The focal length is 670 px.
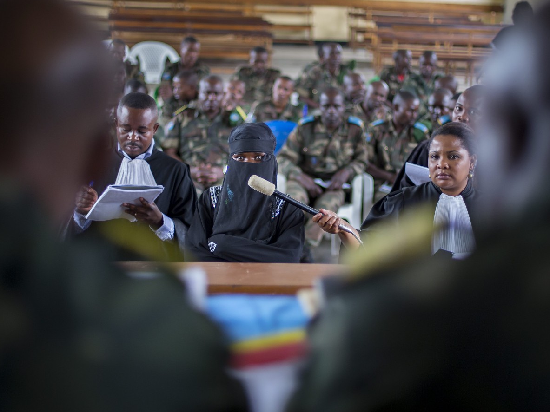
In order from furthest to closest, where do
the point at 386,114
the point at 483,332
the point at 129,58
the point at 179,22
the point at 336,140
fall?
the point at 179,22 → the point at 129,58 → the point at 386,114 → the point at 336,140 → the point at 483,332

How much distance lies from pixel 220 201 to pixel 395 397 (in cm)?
269

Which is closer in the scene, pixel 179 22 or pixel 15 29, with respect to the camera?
pixel 15 29

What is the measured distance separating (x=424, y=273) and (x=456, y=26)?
40.6ft

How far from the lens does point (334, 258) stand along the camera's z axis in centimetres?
559

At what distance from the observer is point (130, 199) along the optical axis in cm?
281

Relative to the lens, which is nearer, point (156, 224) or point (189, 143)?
point (156, 224)

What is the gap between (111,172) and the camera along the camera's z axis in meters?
3.60

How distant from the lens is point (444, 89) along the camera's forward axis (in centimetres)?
641

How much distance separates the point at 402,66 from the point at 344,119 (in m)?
3.44

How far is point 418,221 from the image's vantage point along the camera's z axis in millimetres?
1018

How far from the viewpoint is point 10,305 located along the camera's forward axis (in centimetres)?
84

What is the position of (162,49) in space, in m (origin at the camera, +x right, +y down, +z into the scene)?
(-1.84, -2.54, 10.88)

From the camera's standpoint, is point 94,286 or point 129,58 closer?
point 94,286

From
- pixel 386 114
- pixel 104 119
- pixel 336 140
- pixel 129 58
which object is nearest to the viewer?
pixel 104 119

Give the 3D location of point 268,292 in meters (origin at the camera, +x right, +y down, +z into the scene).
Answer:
(-0.02, 0.26, 2.03)

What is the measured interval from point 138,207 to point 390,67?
23.9 feet

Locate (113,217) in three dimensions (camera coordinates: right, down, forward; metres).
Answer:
(-0.70, 0.05, 2.92)

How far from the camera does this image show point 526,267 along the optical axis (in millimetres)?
841

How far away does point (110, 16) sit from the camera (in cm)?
1188

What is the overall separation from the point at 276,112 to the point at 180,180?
376 centimetres

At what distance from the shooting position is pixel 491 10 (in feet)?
47.4

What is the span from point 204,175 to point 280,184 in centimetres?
88
